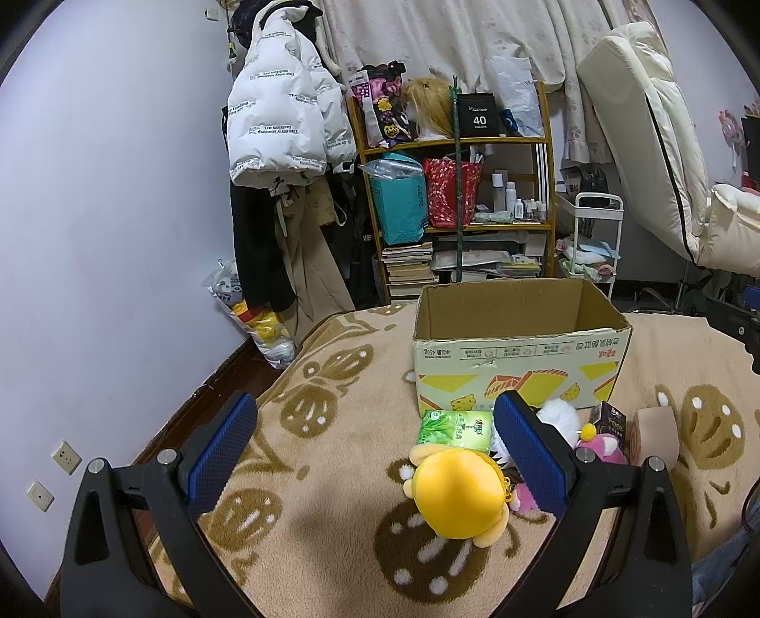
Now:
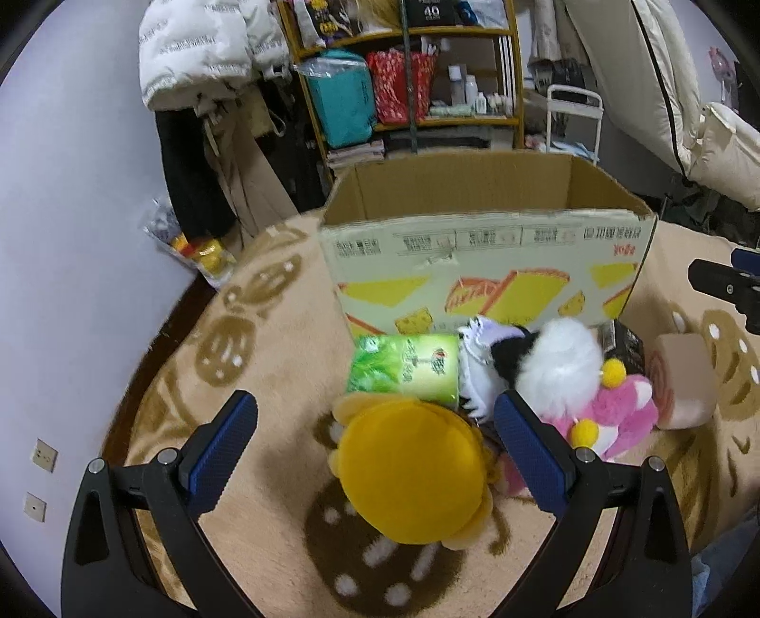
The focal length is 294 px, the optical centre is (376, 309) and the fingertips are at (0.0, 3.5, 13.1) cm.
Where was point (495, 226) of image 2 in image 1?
[519, 345]
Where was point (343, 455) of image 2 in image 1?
[415, 480]
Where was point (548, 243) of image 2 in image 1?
[552, 353]
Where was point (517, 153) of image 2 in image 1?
[543, 280]
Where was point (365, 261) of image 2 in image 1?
[439, 362]
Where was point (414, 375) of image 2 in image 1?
[463, 435]
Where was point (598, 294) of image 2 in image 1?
[589, 385]
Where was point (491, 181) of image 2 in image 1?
[523, 303]
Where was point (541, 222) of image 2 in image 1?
[548, 341]
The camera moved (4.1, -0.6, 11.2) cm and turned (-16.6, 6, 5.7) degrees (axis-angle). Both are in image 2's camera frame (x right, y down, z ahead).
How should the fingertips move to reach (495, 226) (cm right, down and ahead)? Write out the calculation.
Same point in image 1: (519, 345)
Lens distortion: too large to triangulate
Depth ≈ 15.6 cm
Right of the camera ≈ 6.9 cm
Down from the camera ≈ -4.8 cm
Offset = (right, down, depth) − fingertips = (6.9, -4.8, 15.6) − (0.0, 3.5, 13.1) = (6.9, -8.3, 2.5) cm
Between the fingers? no
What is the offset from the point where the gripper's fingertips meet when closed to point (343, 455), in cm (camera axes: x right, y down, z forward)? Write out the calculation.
Same point in image 1: (415, 480)
Lens distortion: too large to triangulate
Depth ≈ 14.5 cm
Right of the camera ≈ -1.8 cm
Down from the camera ≈ 7.9 cm
Offset = (right, down, depth) − fingertips = (-1.8, 7.9, 14.5) − (0.0, 3.5, 13.1) = (-1.8, 4.4, 1.4) cm
Between the fingers? no
